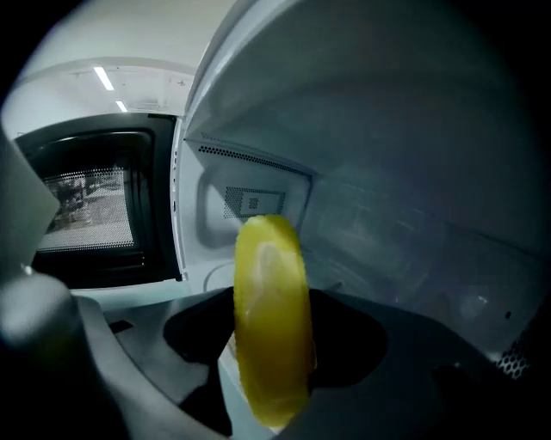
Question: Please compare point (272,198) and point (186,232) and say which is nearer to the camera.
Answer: Point (186,232) is closest.

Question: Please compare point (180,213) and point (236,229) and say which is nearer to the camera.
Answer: Point (180,213) is closest.

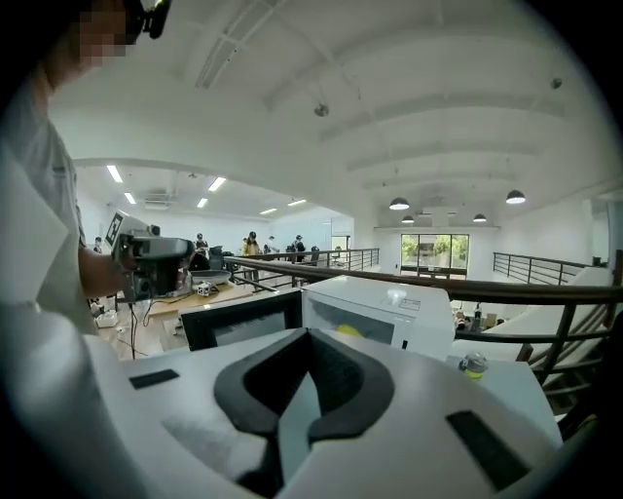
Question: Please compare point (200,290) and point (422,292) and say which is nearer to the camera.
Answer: Point (422,292) is closest.

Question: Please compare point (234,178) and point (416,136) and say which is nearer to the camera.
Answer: Point (234,178) is closest.

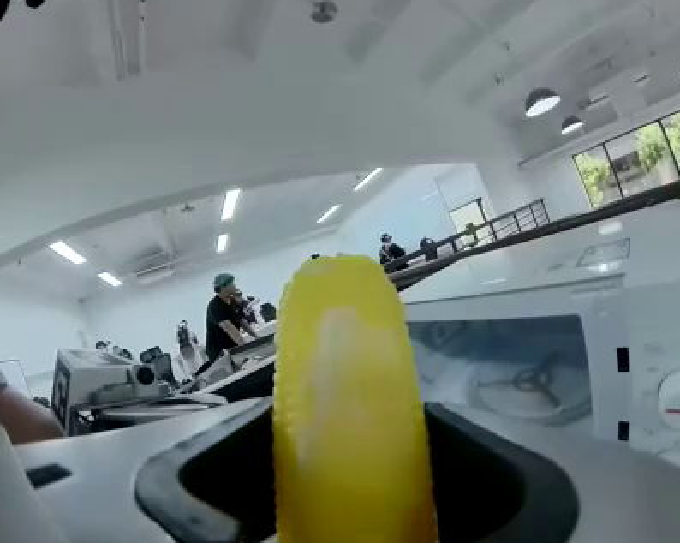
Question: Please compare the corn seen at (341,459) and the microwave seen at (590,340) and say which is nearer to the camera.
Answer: The corn is closest.

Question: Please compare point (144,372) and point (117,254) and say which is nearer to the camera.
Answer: Point (144,372) is closest.

